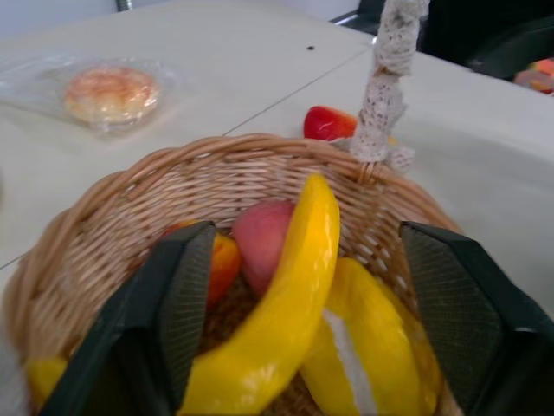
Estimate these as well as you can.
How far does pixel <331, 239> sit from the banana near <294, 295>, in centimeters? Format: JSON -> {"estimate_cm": 3.5}
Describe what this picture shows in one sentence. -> Two dark gripper fingers reach into a wicker basket holding a yellow banana and other red and yellow fruit-like items, on a pale table with a wrapped round bread-like item behind.
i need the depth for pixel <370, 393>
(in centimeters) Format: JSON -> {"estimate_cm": 14.5}
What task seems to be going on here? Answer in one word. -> Grasping
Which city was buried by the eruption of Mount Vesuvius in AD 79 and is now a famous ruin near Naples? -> The city was Pompeii.
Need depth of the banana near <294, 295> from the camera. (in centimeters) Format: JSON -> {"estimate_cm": 15.2}
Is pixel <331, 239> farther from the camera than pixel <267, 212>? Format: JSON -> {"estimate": false}
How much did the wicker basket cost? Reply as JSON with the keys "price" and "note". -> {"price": null, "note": "The price can't be told from the photo."}
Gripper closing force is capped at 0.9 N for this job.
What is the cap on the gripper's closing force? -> 0.9 N
